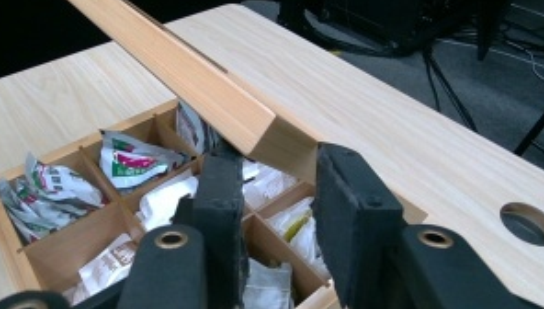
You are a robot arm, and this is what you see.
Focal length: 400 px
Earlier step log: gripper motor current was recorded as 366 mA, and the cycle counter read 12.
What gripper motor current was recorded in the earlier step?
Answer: The recorded gripper motor current was 366 mA.
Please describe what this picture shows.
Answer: A black two-jawed gripper is positioned at a tilted wooden piece above a compartmented wooden box of small packets, on a light wood-grain table.
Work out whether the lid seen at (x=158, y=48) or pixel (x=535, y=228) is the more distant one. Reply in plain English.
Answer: Of the pair the lid seen at (x=158, y=48) and pixel (x=535, y=228), the one farther out is pixel (x=535, y=228).
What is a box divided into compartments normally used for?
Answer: Storing and sorting small items
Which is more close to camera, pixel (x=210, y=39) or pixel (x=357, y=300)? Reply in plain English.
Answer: From the camera's viewpoint, the closer of pixel (x=210, y=39) and pixel (x=357, y=300) is pixel (x=357, y=300).
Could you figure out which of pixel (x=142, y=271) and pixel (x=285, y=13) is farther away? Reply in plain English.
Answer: Between pixel (x=285, y=13) and pixel (x=142, y=271), the one that lies farther from the camera is pixel (x=285, y=13).
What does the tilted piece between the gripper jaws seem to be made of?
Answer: Wood
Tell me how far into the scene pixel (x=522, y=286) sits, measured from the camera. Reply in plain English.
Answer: The camera is separated from pixel (x=522, y=286) by 34.4 cm.
